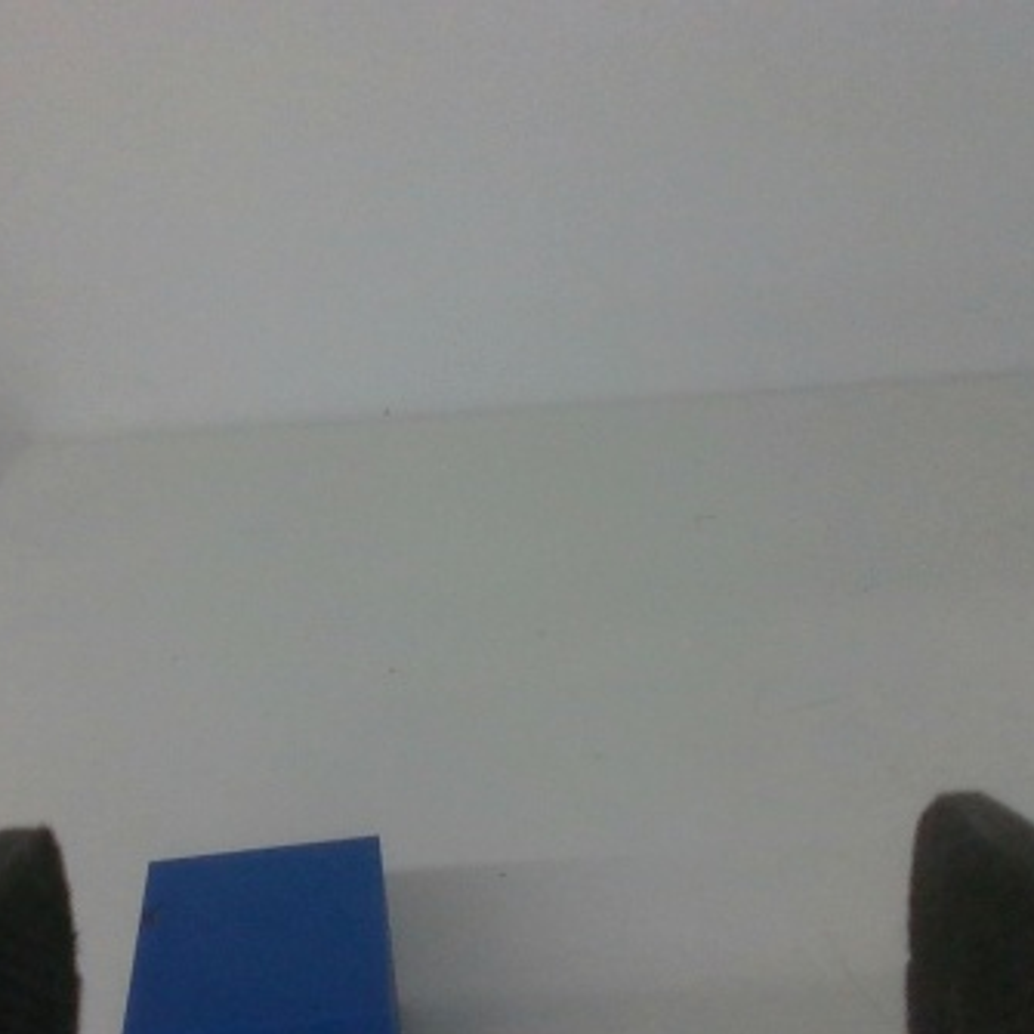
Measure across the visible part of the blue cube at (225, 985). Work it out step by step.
Real span ≈ 5.2 cm
Opposite edges: (130, 994), (391, 972)
Span in the image = √((391 - 130)² + (994 - 972)²) = 262 px
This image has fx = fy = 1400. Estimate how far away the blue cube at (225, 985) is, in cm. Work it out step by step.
Distance from the camera = focal length · real span / span in the image = 1400 · 5.2 / 262 = 27.8 cm
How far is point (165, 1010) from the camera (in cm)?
27.2
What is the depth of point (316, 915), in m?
0.29
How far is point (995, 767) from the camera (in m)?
0.40
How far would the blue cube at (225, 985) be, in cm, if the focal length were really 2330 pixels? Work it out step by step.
Distance from the camera = focal length · real span / span in the image = 2330 · 5.2 / 262 = 46.2 cm
